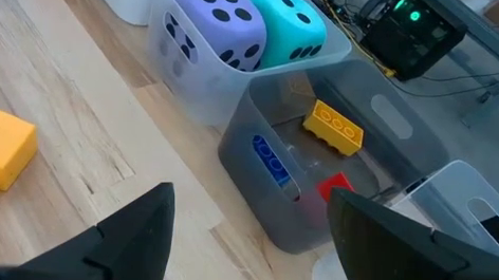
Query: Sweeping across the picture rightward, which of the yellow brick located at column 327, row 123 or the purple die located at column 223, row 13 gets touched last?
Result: The yellow brick
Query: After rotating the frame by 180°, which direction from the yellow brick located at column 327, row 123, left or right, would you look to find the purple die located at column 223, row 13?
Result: Right
